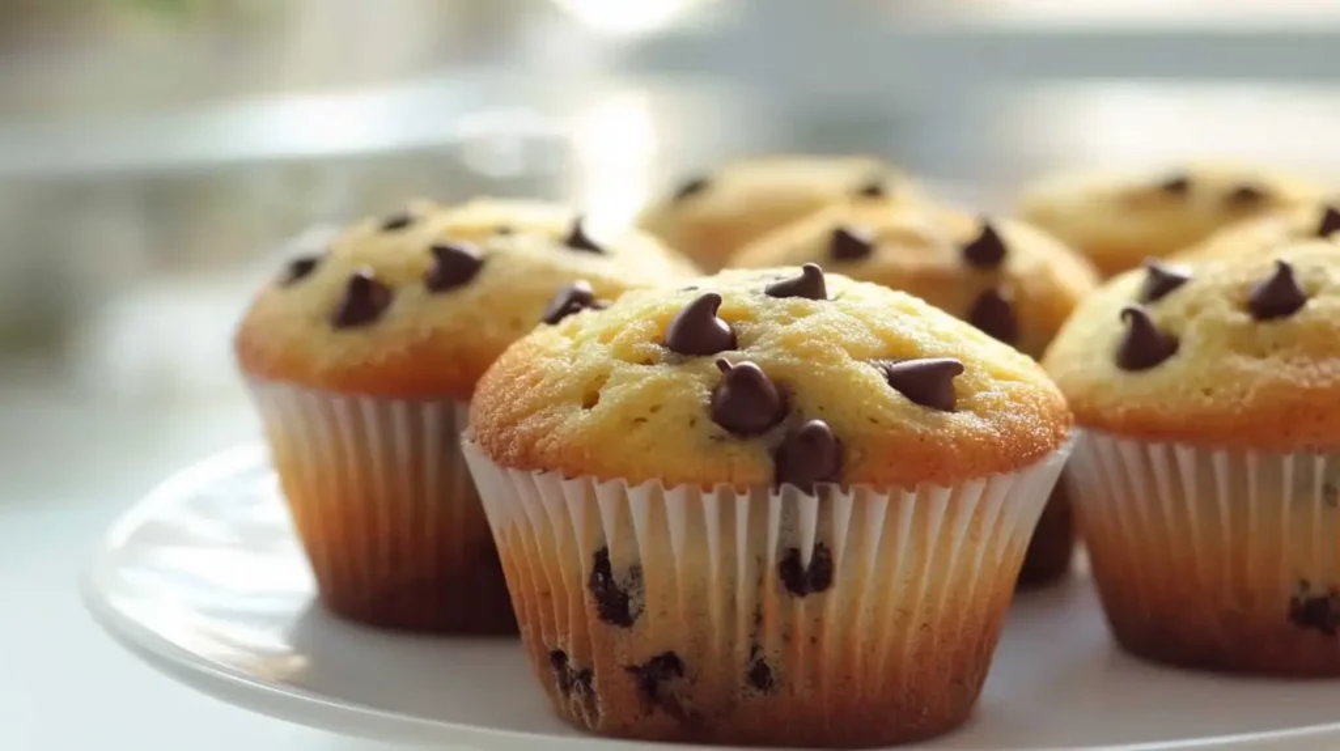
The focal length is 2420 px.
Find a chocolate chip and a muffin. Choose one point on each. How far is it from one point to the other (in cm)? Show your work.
Chocolate chip: at (925, 381), depth ≈ 28.7 cm
Muffin: at (766, 506), depth ≈ 28.0 cm
Difference in the image plane ≈ 2.4 cm
Depth difference = 28.7 - 28.0 = 0.7 cm
Distance = √(difference in the image plane² + depth difference²) = √(2.4² + 0.7²) = 2.5 cm
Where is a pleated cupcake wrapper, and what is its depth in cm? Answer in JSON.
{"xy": [742, 595], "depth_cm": 28.6}
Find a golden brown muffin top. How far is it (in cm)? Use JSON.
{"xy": [768, 390], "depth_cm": 28.0}
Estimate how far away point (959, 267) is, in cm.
37.0
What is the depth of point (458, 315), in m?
0.34
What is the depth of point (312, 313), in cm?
34.7
